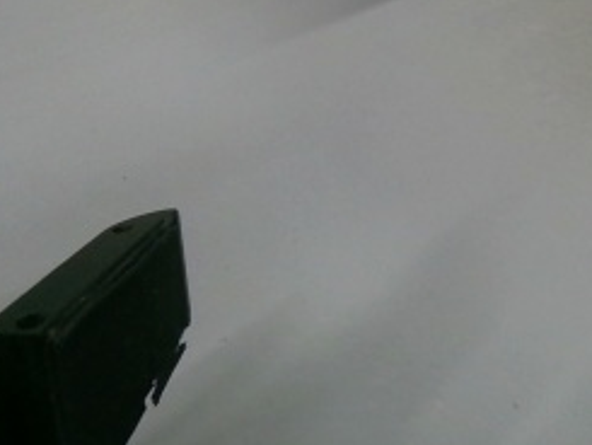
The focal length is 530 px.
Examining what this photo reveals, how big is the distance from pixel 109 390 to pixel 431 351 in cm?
8.3

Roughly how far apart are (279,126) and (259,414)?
0.091m

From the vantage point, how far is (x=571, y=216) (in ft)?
0.519

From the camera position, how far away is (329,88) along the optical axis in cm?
18.6

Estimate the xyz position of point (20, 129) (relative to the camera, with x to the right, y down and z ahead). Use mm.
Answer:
(-81, -28, 166)

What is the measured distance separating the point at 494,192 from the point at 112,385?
0.129 m

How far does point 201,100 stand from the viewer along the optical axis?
178 millimetres

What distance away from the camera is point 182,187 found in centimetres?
15.7

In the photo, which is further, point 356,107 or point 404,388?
point 356,107

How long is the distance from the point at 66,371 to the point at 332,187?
106 mm

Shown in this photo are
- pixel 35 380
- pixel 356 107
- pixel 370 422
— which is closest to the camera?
pixel 35 380

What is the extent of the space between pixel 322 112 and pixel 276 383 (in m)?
0.093

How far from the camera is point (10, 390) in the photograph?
0.210ft

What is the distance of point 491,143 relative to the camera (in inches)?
6.89

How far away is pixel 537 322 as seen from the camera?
136 mm

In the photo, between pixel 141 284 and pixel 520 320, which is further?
pixel 520 320

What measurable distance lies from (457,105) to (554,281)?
0.075 metres

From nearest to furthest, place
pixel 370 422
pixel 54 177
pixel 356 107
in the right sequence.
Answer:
pixel 370 422
pixel 54 177
pixel 356 107

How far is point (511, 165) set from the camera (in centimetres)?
17.0

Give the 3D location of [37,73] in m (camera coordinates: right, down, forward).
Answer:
(-0.083, -0.049, 0.180)

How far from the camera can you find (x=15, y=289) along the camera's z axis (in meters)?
0.136

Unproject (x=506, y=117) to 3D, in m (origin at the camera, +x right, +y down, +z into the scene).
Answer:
(0.077, -0.039, 0.183)

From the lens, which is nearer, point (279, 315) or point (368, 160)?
point (279, 315)
